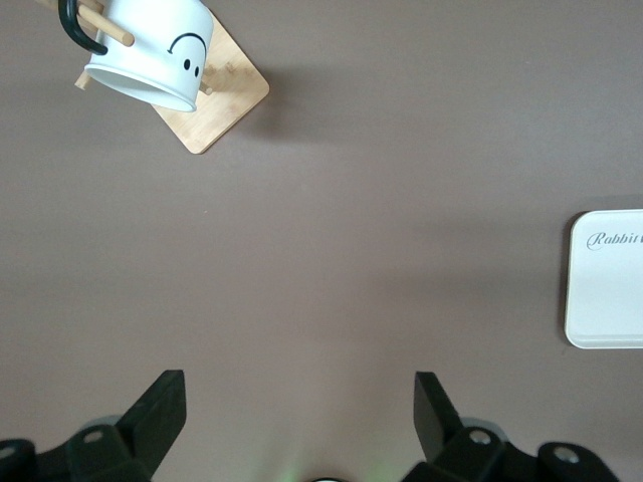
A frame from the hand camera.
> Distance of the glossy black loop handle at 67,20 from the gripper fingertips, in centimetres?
31.8 centimetres
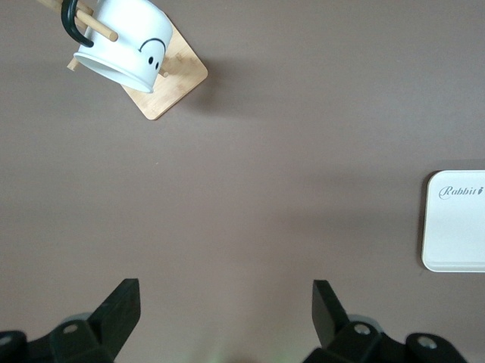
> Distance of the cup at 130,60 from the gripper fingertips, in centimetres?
28.2 centimetres
